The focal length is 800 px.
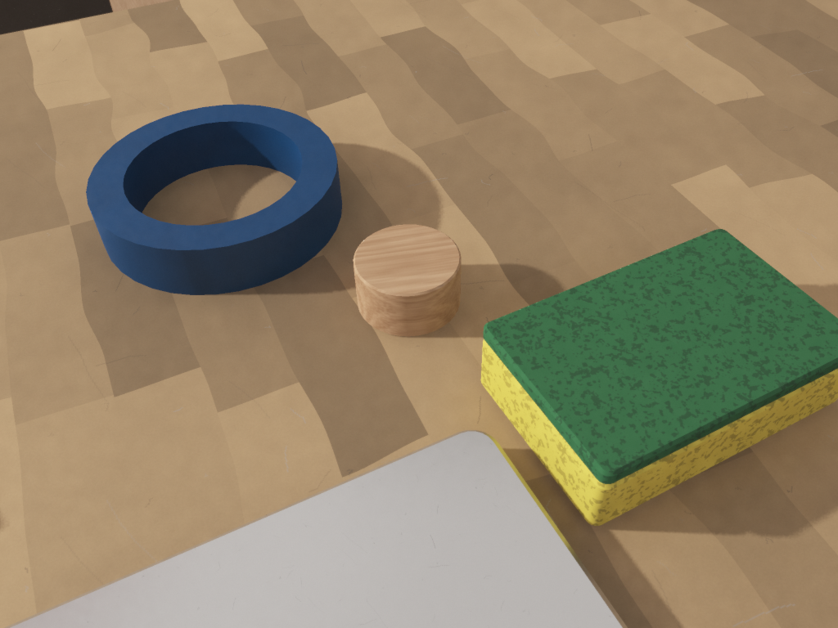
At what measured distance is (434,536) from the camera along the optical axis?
231mm

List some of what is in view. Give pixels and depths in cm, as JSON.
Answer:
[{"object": "sponge", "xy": [660, 370], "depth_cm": 25.0}]

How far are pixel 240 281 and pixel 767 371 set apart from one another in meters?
0.197

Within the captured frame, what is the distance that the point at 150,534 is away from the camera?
0.247 metres

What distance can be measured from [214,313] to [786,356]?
8.17 inches

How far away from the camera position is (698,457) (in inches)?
9.71

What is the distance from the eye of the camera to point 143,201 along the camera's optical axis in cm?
36.2

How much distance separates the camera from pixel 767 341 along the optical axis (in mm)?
258

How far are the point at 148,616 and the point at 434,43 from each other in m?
0.359

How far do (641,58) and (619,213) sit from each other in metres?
0.145

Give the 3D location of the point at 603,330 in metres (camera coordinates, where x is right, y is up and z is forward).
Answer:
(0.061, -0.006, 0.262)

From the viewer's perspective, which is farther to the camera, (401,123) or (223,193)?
(401,123)

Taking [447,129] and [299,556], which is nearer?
[299,556]

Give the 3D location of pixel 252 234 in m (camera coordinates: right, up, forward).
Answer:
(-0.065, 0.031, 0.311)

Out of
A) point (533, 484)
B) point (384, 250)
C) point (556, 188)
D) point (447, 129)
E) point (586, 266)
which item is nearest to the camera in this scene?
point (533, 484)

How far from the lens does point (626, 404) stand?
241mm

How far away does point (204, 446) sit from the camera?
0.270 m

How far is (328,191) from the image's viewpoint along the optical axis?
0.332m
